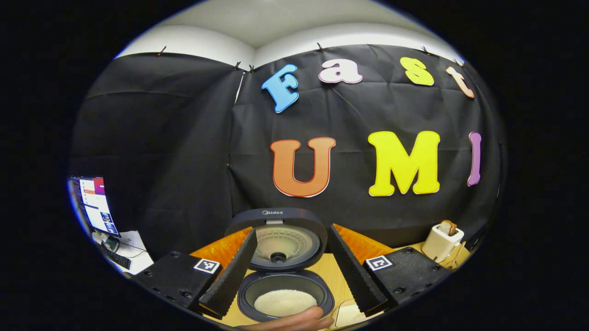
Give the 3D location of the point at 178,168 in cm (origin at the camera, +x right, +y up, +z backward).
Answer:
(-59.4, -0.5, -58.4)

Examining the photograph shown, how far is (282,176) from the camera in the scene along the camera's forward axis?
0.68 metres

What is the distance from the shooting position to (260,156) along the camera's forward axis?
2.430 feet

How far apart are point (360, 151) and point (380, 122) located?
0.16 meters

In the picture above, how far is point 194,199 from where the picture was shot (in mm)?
634

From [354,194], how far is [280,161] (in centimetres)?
37.7

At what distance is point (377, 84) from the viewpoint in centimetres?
48.0

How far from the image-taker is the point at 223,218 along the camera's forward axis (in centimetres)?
73.5

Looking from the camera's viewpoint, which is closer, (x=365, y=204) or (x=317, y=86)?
(x=365, y=204)

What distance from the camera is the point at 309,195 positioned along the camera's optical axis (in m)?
0.62

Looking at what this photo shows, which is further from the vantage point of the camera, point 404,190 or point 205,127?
point 205,127

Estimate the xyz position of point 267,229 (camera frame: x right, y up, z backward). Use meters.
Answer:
(-0.048, -0.129, -0.245)

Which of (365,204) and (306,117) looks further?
(306,117)

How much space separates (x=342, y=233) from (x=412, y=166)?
51.9cm

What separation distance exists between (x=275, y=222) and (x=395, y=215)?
514 millimetres

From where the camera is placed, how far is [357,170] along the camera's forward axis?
0.55 meters

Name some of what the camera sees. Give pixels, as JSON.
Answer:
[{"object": "cooker", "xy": [285, 294]}]

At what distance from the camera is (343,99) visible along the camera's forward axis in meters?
0.57
